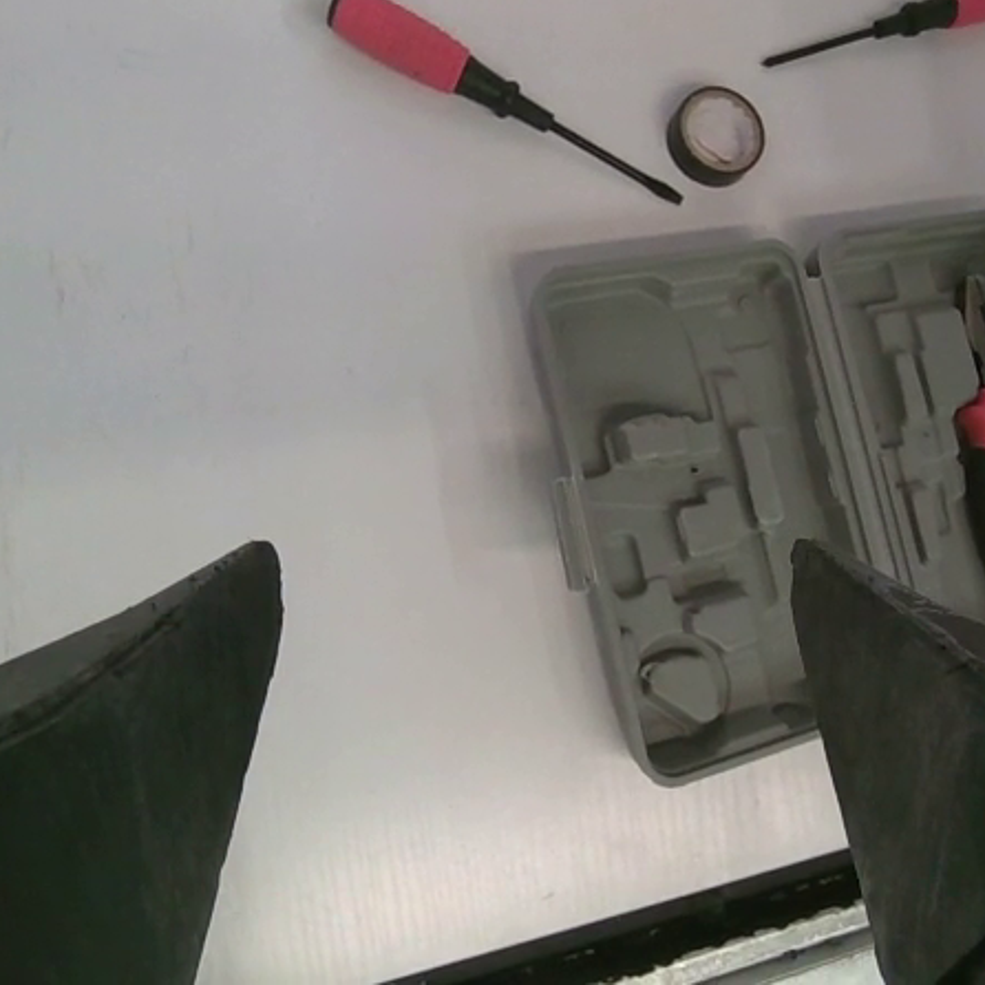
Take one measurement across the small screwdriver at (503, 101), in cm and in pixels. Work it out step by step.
Actual size ≈ 15.9 cm
Opposite edges: (334, 0), (675, 204)
Size in the image = √((675 − 334)² + (204 − 0)²) = 397 px
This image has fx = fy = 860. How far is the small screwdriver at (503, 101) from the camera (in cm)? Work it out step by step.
Distance from the camera = focal length × actual size / size in the image = 860 × 15.9 / 397 = 34.4 cm
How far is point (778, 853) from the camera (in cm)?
35.1
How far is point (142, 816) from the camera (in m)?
0.097
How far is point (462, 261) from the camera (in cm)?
34.6
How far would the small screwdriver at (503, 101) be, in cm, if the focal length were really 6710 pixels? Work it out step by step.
Distance from the camera = focal length × actual size / size in the image = 6710 × 15.9 / 397 = 268.7 cm
